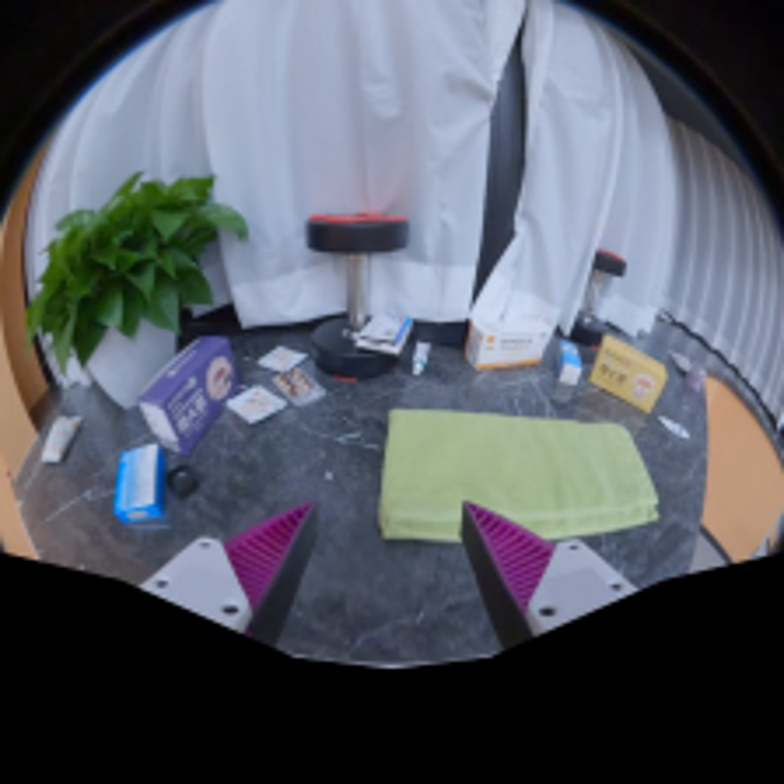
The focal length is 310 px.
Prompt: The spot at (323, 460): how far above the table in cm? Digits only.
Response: 0.0

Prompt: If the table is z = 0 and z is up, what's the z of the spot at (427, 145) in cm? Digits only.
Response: 39.0

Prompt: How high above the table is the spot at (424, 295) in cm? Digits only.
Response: 11.7

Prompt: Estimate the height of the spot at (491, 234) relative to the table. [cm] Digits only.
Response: 24.7

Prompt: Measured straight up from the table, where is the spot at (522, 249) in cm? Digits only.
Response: 22.8

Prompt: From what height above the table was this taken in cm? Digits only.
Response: 29.5

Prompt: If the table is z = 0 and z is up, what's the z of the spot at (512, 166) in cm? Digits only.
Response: 39.5

